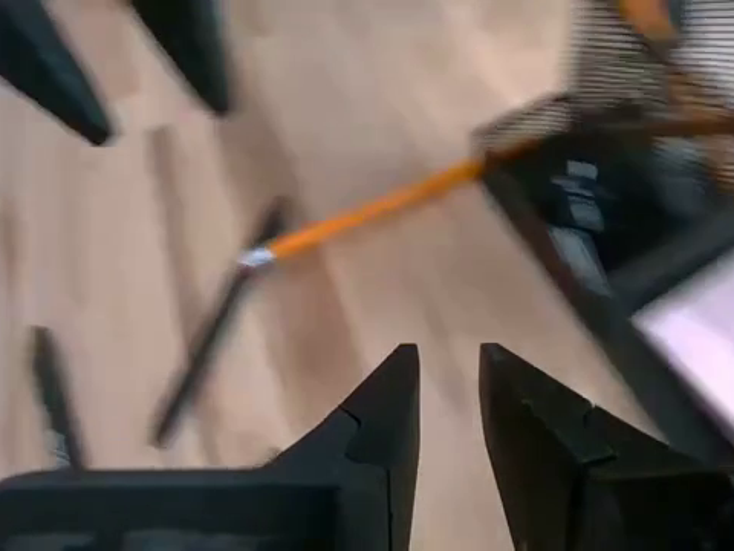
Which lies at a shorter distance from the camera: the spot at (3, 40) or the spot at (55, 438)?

The spot at (3, 40)

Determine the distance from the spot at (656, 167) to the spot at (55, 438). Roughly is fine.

309 mm

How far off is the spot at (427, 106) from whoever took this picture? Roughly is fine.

302 mm

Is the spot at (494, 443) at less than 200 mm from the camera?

Yes

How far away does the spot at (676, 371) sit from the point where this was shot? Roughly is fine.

197 mm

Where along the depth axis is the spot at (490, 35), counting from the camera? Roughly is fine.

317 mm

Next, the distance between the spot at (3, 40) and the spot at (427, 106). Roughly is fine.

223 mm

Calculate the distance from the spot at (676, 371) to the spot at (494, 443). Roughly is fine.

151 mm

